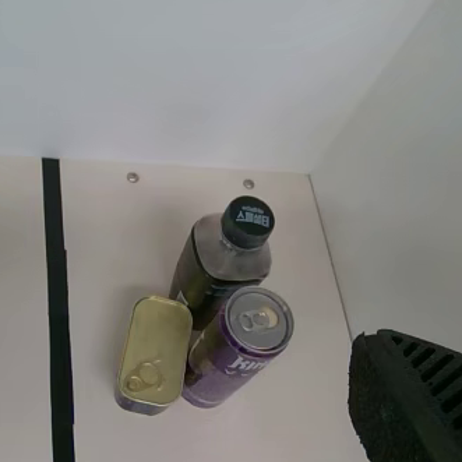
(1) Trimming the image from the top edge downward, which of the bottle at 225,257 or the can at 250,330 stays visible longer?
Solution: the can
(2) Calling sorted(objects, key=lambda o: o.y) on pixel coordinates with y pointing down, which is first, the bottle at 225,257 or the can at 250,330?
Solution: the bottle
